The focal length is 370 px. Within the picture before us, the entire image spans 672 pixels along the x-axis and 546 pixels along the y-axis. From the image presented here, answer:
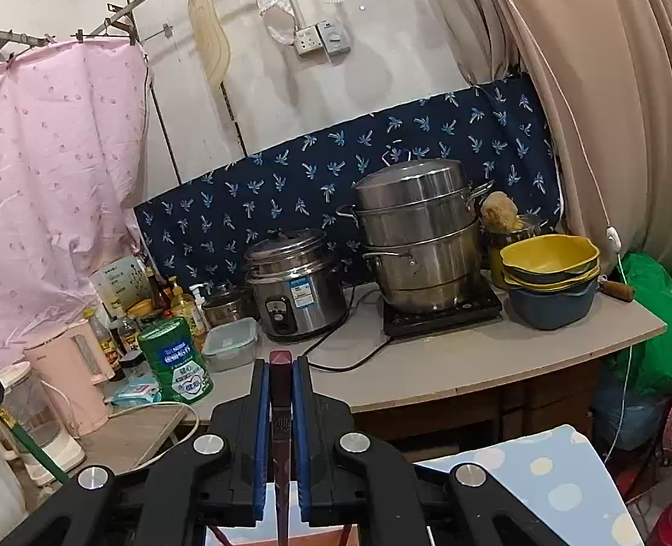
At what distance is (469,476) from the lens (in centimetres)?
6.4

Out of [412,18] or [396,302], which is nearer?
[396,302]

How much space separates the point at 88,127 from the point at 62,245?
1.330ft

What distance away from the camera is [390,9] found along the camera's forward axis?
1046 mm

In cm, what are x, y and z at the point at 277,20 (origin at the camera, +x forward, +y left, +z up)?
(88.3, 14.0, 72.3)

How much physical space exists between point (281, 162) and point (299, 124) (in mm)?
182

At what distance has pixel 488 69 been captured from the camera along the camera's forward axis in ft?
3.265

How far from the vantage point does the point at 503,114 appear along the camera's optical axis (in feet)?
3.157

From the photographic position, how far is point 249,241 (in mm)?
1236

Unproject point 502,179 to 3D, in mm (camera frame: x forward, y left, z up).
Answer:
(1015, -505, 276)

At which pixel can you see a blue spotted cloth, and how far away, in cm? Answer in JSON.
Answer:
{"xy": [550, 483], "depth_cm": 38.7}

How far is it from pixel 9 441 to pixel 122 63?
4.148 ft

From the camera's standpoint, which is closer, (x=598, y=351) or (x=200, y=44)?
(x=598, y=351)

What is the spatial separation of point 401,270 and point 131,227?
992 mm

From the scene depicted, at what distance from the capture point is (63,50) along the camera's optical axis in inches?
32.48

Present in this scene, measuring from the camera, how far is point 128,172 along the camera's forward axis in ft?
3.831

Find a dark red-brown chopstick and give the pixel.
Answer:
(282, 489)

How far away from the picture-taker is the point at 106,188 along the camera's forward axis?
1.050 meters
